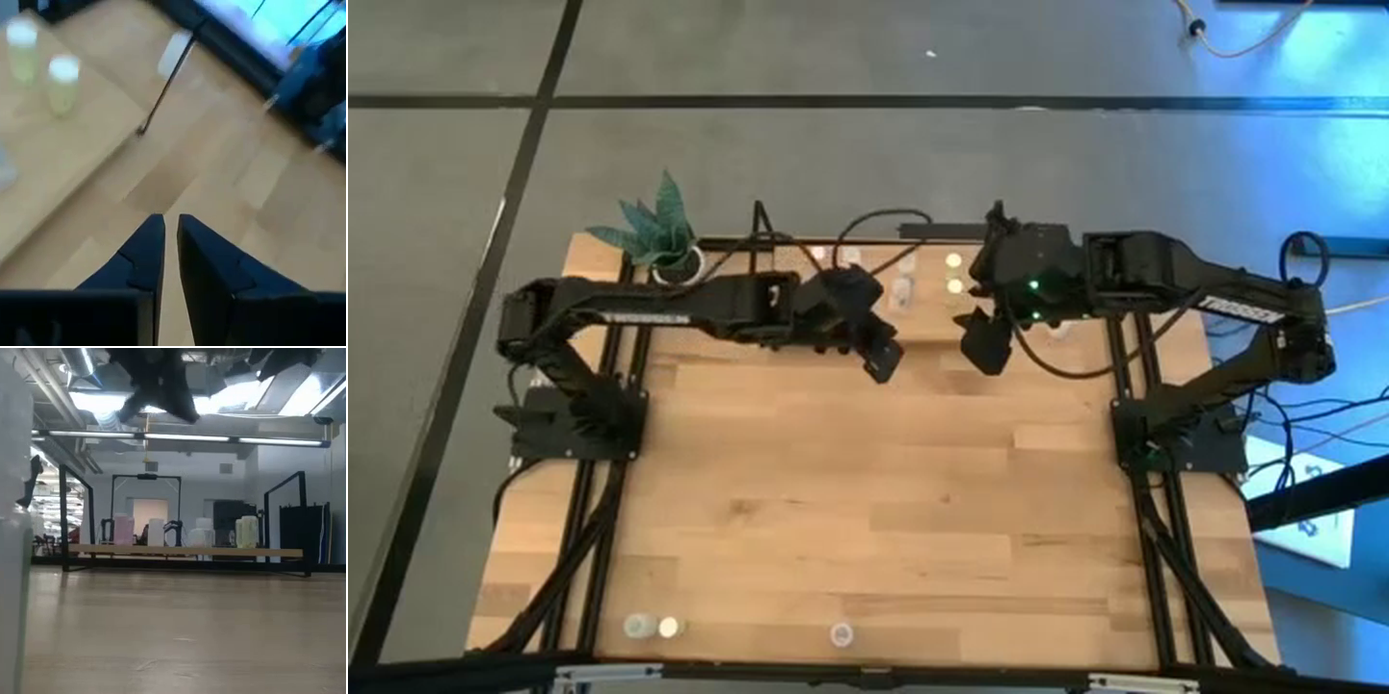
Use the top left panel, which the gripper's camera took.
Question: Tell me the distance from the viewpoint to the spot at <343, 260>. Measure in cm.
Answer: 44.2 cm

Question: Range to the spot at <129, 201> in cm?
Answer: 35.7 cm

Question: Not the pixel distance, the real one: how far is the spot at <283, 283> from the spot at <279, 35> in cm?
Answer: 66.1 cm

Question: how far away is the spot at <279, 161> from the camera in this shot
Measure in cm.
Answer: 48.1 cm

Question: How far does the spot at <279, 35> lie from the point of view of this shot in cm?
Answer: 62.8 cm

Question: Can you tell how far the spot at <283, 283> is from the camera in cm?
Answer: 6.3 cm

